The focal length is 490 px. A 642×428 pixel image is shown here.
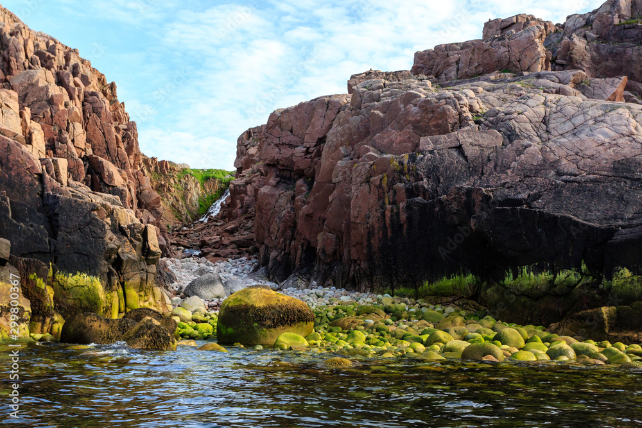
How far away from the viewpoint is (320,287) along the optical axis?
1029 inches

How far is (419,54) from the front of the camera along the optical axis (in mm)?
44938

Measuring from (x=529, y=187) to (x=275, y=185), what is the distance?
22794 millimetres

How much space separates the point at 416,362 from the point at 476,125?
1565 centimetres

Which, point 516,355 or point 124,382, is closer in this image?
point 124,382

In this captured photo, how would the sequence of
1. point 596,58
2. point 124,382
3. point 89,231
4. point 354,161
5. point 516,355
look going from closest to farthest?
point 124,382
point 516,355
point 89,231
point 354,161
point 596,58

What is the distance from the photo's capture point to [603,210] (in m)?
16.5

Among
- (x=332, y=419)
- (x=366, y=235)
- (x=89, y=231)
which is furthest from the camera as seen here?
(x=366, y=235)

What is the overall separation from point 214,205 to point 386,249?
38.9 metres

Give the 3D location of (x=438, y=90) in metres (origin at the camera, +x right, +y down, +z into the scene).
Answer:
(7.00, -7.32, 28.94)

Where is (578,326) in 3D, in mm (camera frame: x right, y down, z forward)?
(7633, 3346, 14430)

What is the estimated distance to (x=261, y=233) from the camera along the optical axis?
38.1m

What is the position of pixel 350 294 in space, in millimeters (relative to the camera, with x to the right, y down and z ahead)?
(1402, 3800, 22891)

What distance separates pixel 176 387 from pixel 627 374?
8.81 meters

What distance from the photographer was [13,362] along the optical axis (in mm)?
10336

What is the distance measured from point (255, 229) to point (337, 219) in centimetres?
1320

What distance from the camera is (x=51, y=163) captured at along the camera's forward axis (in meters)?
18.0

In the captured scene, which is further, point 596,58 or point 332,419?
point 596,58

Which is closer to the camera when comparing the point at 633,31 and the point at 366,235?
the point at 366,235

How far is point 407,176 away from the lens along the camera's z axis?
2228cm

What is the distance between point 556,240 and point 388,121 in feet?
43.9

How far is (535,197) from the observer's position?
17.8 metres

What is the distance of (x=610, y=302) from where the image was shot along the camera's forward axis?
1495 centimetres
